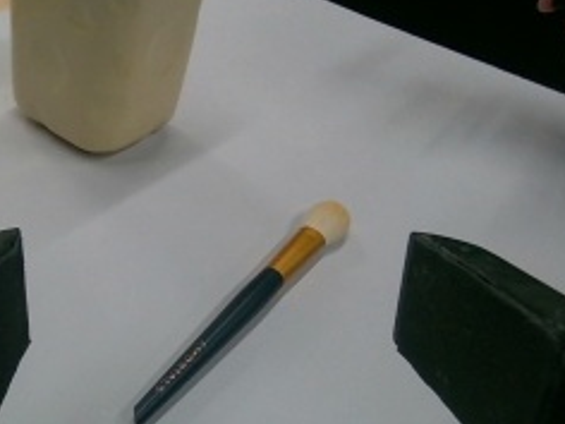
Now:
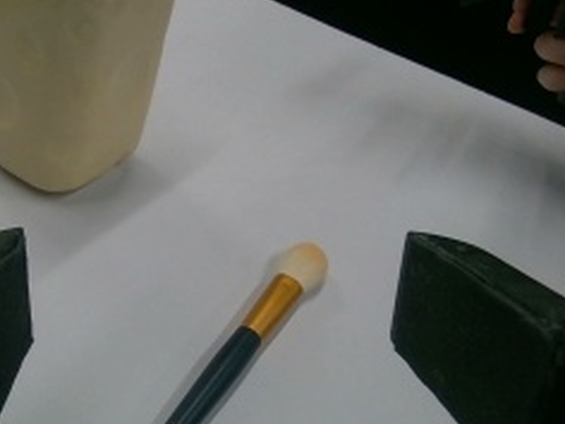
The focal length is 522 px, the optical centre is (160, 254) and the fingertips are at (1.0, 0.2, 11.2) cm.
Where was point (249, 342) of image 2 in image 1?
[272, 280]
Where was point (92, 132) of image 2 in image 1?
[132, 96]
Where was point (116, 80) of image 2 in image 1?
[154, 47]
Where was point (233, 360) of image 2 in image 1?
[258, 294]
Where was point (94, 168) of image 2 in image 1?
[133, 132]
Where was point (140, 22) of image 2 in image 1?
out of view
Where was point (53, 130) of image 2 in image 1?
[97, 93]
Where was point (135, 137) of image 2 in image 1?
[171, 106]
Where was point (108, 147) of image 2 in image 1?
[147, 113]
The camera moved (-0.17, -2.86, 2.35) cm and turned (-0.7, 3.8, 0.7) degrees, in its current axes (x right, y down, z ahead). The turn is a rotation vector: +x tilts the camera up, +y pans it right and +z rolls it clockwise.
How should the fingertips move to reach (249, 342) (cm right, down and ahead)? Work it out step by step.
In image 1: (272, 280)
Lens distortion: small
With the camera's turn undone = (272, 280) rotated by (0.7, -3.8, -0.7) degrees = (236, 272)
Disparity in y = 272 - 342 = -70 px
Pixels from centre = 272 - 254 = 18 px
Depth = (focal length * move down - pixels from centre * move ahead) / disparity = (522 * (-2.86) - 18 * 2.35) / (-70) = (-1492.92 - 42.3) / (-70) = -1535.22 / (-70) = 21.9 cm
Right of the camera = (x - centre x) * depth / focal length = (249 - 160) * 21.9 / 522 = 3.7 cm
Down from the camera = (y - centre y) * depth / focal length = (342 - 254) * 21.9 / 522 = 3.7 cm
Offset = (right, down, depth) - fingertips = (3.7, 3.7, 21.9) - (1.0, 0.2, 11.2) = (2.7, 3.5, 10.7) cm
Between the fingers? no
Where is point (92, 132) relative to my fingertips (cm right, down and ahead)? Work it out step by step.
In image 1: (132, 96)
Lens distortion: small
With the camera's turn undone = (132, 96) rotated by (0.7, -3.8, -0.7) degrees = (95, 89)
Disparity in y = 89 - 132 = -43 px
Pixels from centre = 89 - 254 = -165 px
Depth = (focal length * move down - pixels from centre * move ahead) / disparity = (522 * (-2.86) - (-165) * 2.35) / (-43) = (-1492.92 - (-387.75)) / (-43) = -1105.17 / (-43) = 25.7 cm
Right of the camera = (x - centre x) * depth / focal length = (92 - 160) * 25.7 / 522 = -3.3 cm
Down from the camera = (y - centre y) * depth / focal length = (132 - 254) * 25.7 / 522 = -6.0 cm
Offset = (right, down, depth) - fingertips = (-3.3, -6.0, 25.7) - (1.0, 0.2, 11.2) = (-4.3, -6.2, 14.5) cm
Between the fingers? no
